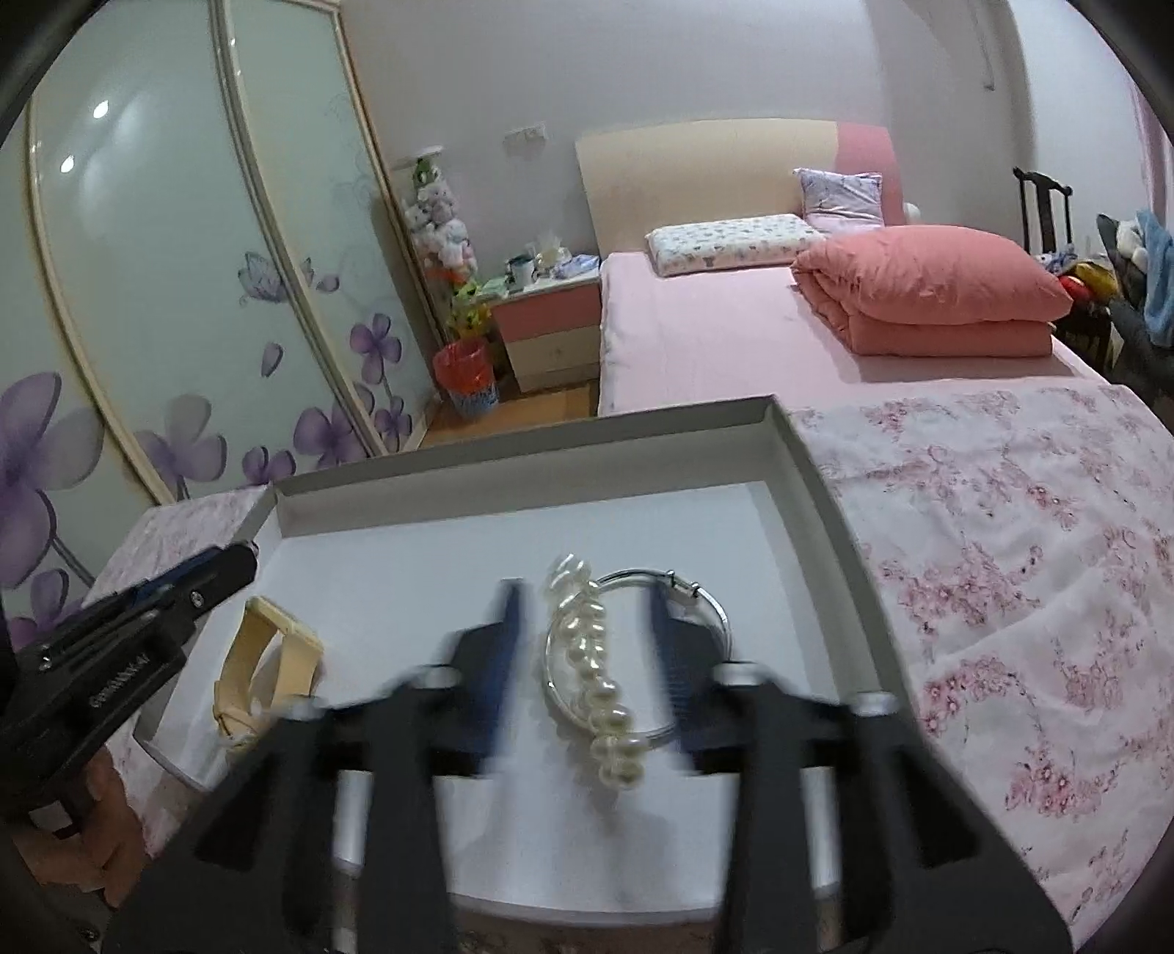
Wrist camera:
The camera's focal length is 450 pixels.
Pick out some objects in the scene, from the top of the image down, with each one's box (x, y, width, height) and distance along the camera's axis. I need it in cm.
purple pillow: [794, 168, 90, 68]; 141.7 cm
white patterned pillow: [646, 214, 178, 63]; 133.1 cm
pink bed: [599, 252, 502, 163]; 103.5 cm
pink nightstand: [493, 269, 109, 124]; 174.9 cm
red trash can: [433, 337, 65, 83]; 176.3 cm
white shallow box: [136, 398, 770, 527]; 22.5 cm
silver bangle bracelet: [543, 556, 190, 202]; 16.8 cm

